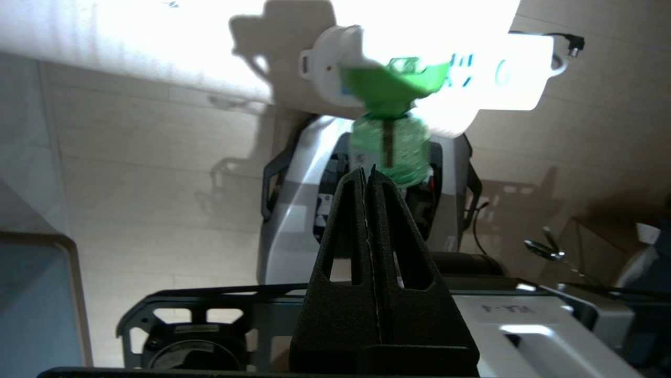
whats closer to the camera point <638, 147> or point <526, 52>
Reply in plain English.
Point <526, 52> is nearer.

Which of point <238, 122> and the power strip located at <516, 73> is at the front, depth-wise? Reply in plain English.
The power strip located at <516, 73> is closer.

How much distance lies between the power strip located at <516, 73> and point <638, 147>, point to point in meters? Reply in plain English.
Close to 1.252m.

